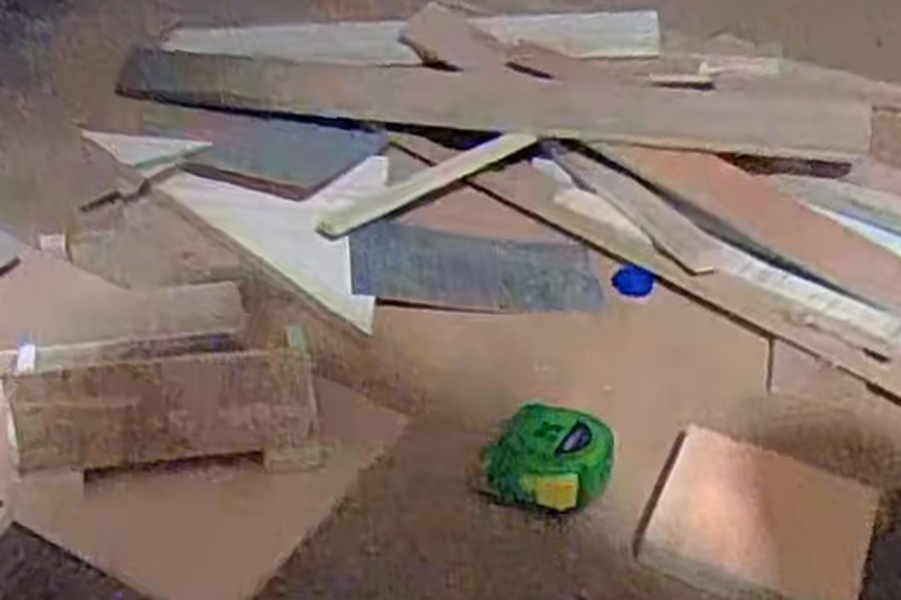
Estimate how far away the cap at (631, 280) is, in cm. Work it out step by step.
Edges: (611, 282), (655, 282)
True span ~ 3.5 cm
Apparent span = 655 - 611 = 44 px
Focal length ~ 1080 px
Depth = focal length * true span / apparent span = 1080 * 3.5 / 44 = 85.9 cm
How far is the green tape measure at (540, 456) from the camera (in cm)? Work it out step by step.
Edges: (481, 455), (615, 455)
True span ~ 7.9 cm
Apparent span = 615 - 481 = 134 px
Depth = focal length * true span / apparent span = 1080 * 7.9 / 134 = 63.7 cm
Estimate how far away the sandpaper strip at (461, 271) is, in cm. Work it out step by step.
Edges: (349, 255), (603, 288)
True span ~ 19.9 cm
Apparent span = sqrt((603 - 349)**2 + (288 - 255)**2) = 256 px
Depth = focal length * true span / apparent span = 1080 * 19.9 / 256 = 84.0 cm
